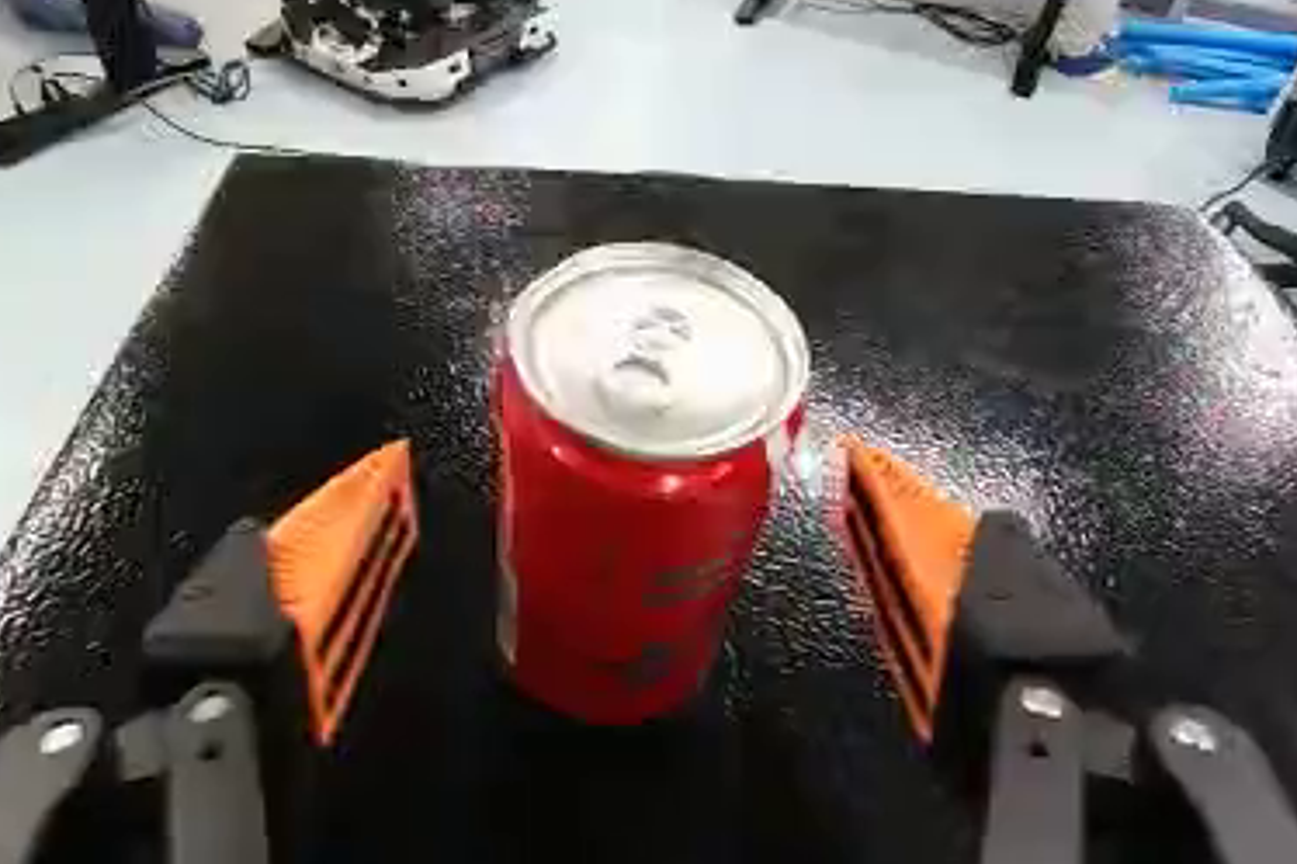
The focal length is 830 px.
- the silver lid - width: 56 mm
